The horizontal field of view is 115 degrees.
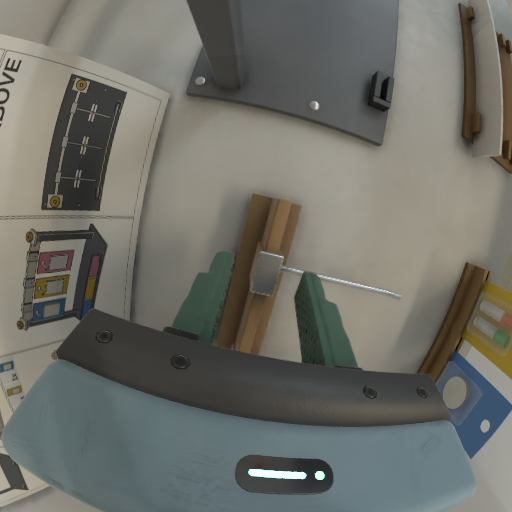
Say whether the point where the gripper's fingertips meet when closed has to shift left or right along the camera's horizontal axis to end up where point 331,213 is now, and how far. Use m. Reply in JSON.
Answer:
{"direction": "right", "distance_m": 0.057}

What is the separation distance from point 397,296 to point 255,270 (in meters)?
0.115

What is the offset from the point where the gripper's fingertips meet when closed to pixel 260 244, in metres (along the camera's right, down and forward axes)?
(-0.003, -0.020, 0.016)

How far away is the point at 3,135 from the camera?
8.3cm

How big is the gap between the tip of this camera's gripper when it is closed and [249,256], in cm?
5.5

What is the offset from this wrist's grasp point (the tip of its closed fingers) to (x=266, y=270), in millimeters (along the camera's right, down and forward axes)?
(1, -4, -2)

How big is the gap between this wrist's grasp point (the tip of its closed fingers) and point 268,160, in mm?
99

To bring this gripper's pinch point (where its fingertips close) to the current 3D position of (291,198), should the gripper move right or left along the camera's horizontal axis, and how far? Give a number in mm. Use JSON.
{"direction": "right", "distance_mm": 23}

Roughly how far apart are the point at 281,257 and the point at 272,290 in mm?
21

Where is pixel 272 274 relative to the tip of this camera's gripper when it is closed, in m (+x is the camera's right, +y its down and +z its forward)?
(0.004, -0.001, -0.001)

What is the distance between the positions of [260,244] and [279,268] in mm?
26

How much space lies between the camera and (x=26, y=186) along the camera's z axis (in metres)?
0.109

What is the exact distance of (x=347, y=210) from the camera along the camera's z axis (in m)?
0.204

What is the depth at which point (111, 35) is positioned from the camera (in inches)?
6.32

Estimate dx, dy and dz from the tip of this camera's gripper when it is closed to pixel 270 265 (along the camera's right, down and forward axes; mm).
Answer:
(3, -7, -2)

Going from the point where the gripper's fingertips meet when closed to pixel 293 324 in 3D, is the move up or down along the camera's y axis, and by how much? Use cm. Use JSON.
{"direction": "down", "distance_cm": 5.1}

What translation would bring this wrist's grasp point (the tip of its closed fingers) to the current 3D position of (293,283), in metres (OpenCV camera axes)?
(0.027, 0.012, 0.067)

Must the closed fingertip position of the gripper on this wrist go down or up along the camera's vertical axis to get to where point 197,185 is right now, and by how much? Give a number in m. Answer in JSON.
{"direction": "up", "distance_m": 0.070}

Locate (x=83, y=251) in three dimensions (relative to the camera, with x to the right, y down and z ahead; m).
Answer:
(-0.129, -0.003, 0.162)

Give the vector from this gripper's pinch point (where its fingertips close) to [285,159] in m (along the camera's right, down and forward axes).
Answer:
(0.018, -0.090, 0.043)
